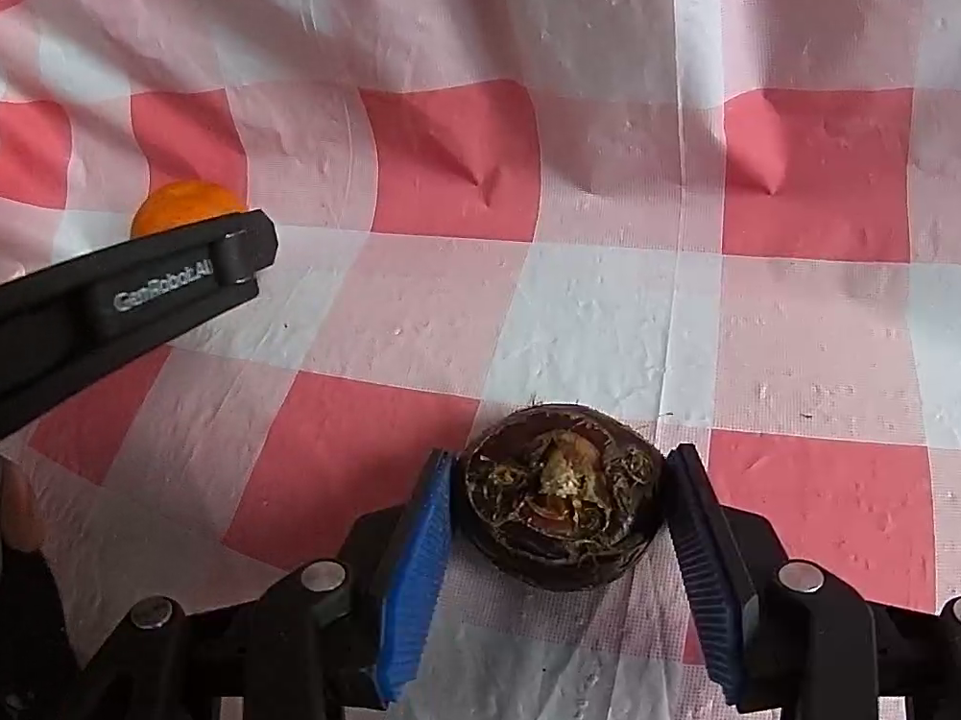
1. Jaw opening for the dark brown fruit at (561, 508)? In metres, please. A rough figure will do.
0.04 m.
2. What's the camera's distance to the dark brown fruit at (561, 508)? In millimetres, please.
101 mm.
